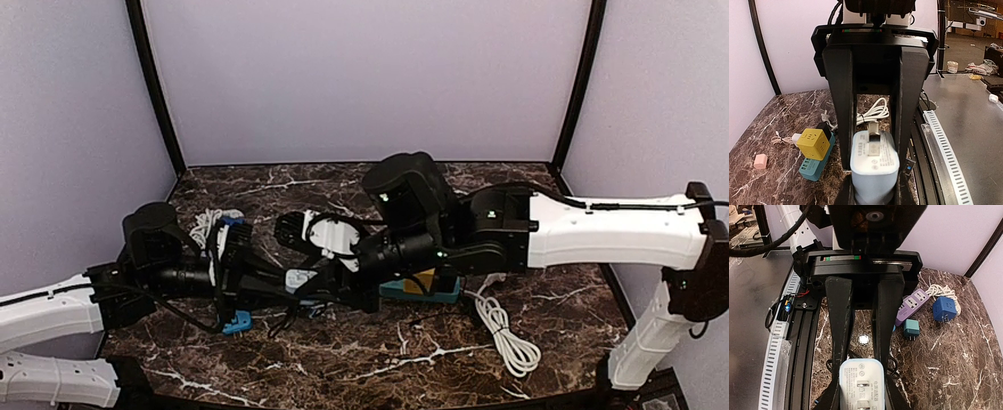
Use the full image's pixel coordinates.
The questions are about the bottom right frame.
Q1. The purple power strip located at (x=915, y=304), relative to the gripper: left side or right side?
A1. Right.

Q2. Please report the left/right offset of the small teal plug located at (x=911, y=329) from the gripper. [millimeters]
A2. Right by 134 mm.

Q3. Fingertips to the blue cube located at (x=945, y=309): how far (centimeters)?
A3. ~39.6 cm.

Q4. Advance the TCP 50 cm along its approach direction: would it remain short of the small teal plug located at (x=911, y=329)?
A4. No.

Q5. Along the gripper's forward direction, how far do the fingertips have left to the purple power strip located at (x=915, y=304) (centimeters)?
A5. ~32.5 cm.

